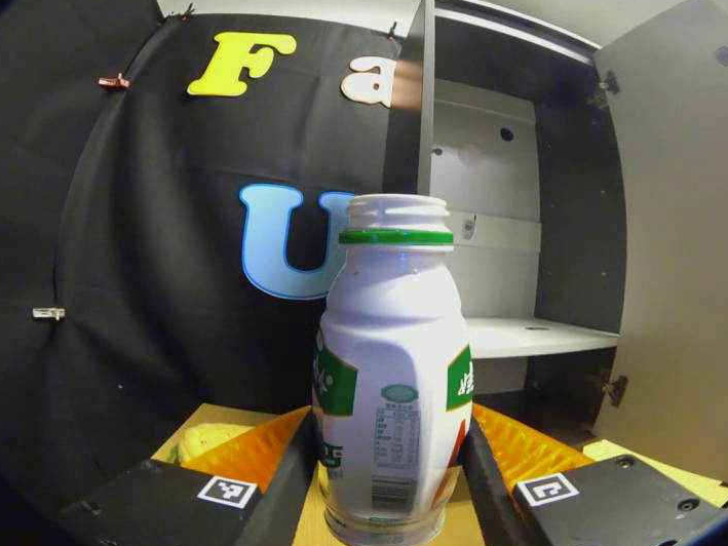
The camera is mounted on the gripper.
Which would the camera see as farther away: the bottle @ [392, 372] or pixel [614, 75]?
pixel [614, 75]
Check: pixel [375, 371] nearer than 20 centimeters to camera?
yes
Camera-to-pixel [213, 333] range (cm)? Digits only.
72.5
